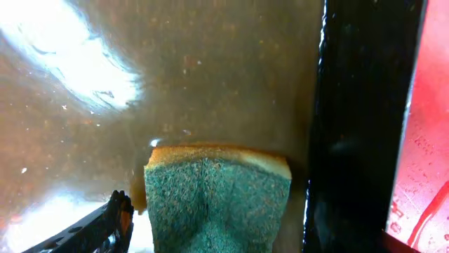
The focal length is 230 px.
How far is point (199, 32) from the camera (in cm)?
9.2
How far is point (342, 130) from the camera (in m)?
0.085
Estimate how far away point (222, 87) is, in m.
0.098
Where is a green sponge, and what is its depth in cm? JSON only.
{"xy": [217, 187], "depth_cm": 10.2}
